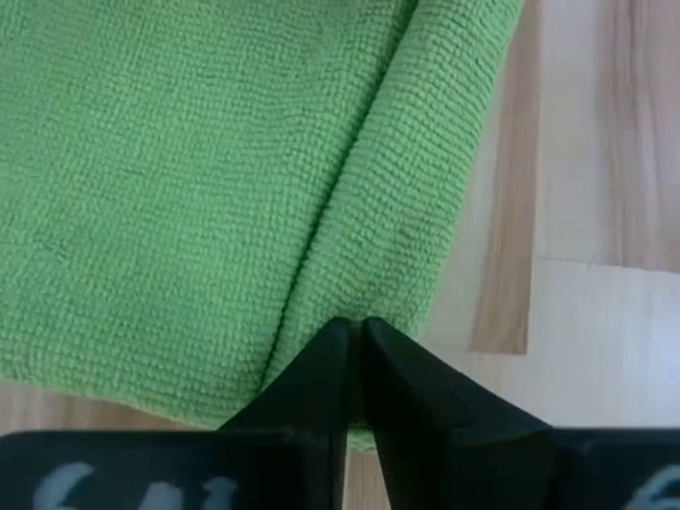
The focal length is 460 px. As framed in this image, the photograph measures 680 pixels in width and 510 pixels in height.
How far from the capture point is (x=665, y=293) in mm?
128

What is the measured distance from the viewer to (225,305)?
0.353 ft

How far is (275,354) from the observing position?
0.353 ft

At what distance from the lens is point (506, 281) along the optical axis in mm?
123

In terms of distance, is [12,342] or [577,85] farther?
[577,85]

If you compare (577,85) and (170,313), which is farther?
(577,85)

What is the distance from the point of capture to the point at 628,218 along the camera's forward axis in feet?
0.42

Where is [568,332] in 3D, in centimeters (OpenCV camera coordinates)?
(6.0, 2.0, 12.4)

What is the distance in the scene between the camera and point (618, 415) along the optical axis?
124 mm

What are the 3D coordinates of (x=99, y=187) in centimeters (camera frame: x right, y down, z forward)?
(-5.9, -1.7, 10.9)

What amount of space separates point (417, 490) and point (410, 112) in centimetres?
8.2

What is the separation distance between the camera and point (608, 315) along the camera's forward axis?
0.13 metres

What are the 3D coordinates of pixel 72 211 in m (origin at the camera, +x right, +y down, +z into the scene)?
(-0.065, -0.011, 0.107)

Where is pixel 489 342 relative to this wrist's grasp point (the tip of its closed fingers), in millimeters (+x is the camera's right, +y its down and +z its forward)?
(36, 2, 11)

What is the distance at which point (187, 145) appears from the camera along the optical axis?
11.4 centimetres

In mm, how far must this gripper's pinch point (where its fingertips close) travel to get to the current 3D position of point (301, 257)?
23

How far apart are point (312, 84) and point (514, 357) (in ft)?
0.29

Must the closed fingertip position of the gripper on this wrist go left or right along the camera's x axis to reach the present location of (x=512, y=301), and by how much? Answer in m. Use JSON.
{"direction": "right", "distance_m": 0.042}

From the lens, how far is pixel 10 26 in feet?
0.37

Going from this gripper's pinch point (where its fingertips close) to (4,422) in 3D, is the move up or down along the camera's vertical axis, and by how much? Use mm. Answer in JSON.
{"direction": "down", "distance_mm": 21}

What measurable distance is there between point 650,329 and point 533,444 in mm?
110

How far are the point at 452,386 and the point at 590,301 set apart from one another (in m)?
0.07

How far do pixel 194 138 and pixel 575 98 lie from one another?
10.4cm

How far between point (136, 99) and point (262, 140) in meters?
0.03

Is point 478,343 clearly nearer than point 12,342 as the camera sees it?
No
